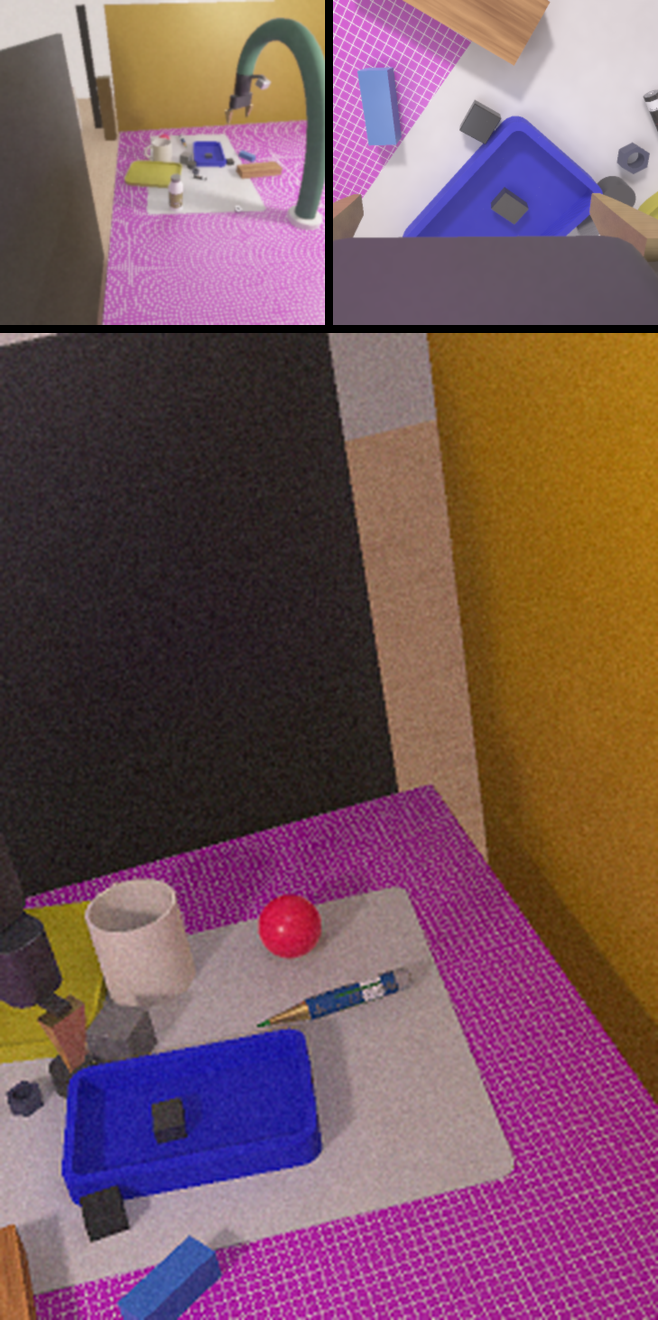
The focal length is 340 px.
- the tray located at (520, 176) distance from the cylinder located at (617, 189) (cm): 9.7
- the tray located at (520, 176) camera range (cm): 35.2
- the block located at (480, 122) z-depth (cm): 31.2
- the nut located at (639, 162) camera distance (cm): 35.0
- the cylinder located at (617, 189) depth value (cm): 34.3
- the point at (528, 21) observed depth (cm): 27.3
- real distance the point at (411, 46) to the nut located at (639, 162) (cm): 24.9
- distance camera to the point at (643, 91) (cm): 33.1
